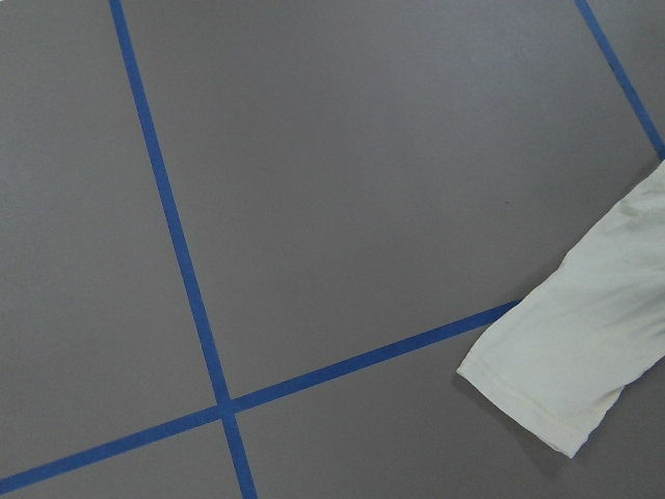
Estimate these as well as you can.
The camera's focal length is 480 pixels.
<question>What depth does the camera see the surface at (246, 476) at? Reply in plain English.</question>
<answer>The z-distance from the camera to the surface at (246, 476) is 33.9 cm.</answer>
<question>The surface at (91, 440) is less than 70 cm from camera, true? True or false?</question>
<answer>True</answer>
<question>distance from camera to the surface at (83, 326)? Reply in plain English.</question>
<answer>Seen from the camera, the surface at (83, 326) lies at a depth of 36.2 cm.</answer>
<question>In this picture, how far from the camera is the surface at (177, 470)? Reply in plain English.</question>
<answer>The camera is separated from the surface at (177, 470) by 33.9 cm.</answer>
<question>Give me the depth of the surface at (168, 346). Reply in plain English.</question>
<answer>The estimated depth of the surface at (168, 346) from the camera is 35.9 cm.</answer>
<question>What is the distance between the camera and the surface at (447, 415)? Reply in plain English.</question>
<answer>The surface at (447, 415) sits 35.0 cm from the camera.</answer>
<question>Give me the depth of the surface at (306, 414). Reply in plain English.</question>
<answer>The z-distance from the camera to the surface at (306, 414) is 34.9 cm.</answer>
